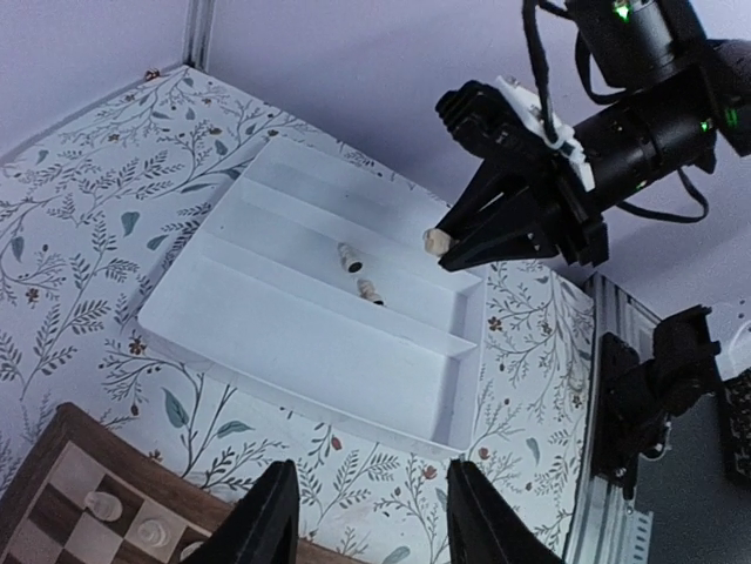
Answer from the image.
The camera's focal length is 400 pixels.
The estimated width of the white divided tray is 0.269 meters.
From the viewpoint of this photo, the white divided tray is 0.335 meters away.
